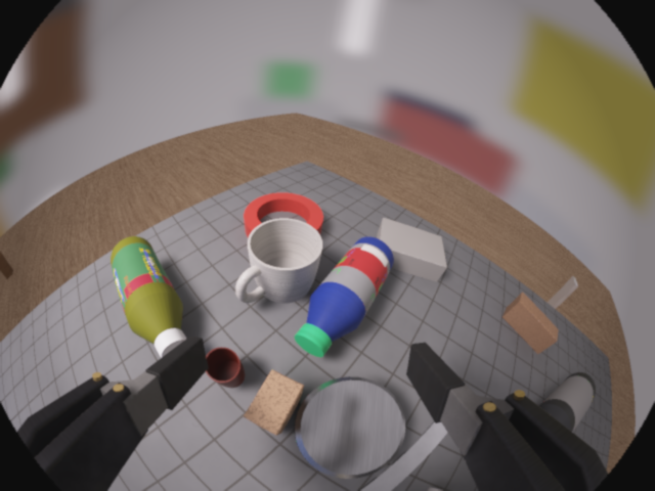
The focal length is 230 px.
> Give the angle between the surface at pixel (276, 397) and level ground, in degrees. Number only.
0
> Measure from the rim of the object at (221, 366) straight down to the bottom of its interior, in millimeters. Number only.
30
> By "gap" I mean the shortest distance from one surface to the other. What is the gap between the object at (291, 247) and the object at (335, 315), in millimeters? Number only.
10
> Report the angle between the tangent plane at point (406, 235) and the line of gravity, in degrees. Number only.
90
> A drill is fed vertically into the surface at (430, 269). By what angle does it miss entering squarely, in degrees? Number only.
90
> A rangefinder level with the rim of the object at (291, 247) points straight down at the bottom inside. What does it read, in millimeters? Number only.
54
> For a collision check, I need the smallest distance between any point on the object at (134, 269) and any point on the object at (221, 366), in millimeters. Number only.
23
